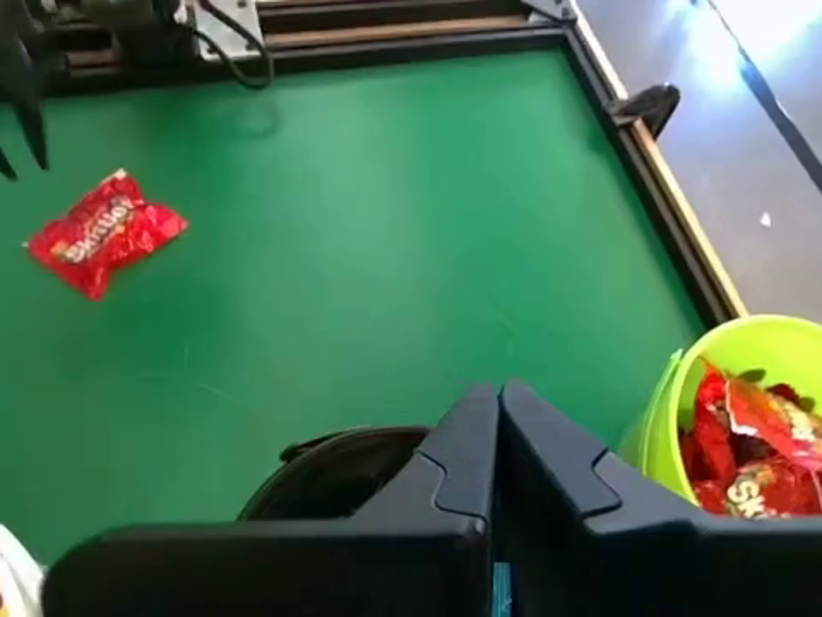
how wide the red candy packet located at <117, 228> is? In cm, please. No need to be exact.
Around 7 cm.
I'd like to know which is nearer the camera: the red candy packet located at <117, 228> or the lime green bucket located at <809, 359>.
The lime green bucket.
